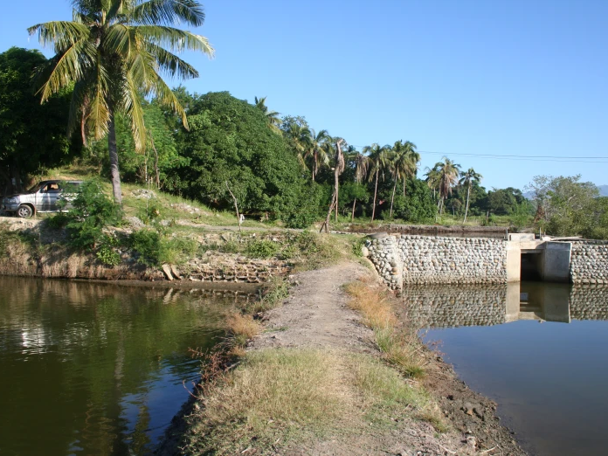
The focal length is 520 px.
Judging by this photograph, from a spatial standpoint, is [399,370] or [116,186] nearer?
[399,370]

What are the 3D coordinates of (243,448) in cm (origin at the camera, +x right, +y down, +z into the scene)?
(-63, 227, 540)

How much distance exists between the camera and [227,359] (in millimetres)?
9192

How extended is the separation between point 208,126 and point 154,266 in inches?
567

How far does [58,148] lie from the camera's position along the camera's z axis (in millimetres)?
26560

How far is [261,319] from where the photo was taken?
12098mm

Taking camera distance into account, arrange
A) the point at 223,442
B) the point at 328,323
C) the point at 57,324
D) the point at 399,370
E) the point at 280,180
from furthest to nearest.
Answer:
the point at 280,180
the point at 57,324
the point at 328,323
the point at 399,370
the point at 223,442

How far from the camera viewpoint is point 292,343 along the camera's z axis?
362 inches

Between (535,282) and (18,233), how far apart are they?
25.4 m

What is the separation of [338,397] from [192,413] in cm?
194

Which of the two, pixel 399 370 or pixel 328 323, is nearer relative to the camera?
pixel 399 370

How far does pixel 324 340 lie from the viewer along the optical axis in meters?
9.56

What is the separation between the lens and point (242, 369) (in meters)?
7.47

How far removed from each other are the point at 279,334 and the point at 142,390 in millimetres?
2641

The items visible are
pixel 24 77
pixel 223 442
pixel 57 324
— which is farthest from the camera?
pixel 24 77

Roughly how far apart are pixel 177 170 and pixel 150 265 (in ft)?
41.4

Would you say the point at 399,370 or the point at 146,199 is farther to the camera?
the point at 146,199

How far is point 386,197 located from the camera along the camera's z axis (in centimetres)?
5599

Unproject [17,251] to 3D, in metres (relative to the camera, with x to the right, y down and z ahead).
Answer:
(-12.23, 0.99, 22.54)

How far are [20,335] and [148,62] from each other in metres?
13.1

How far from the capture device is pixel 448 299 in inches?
868

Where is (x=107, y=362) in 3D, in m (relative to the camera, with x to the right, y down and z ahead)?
(-4.07, 2.79, 10.90)

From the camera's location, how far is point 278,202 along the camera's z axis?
112ft
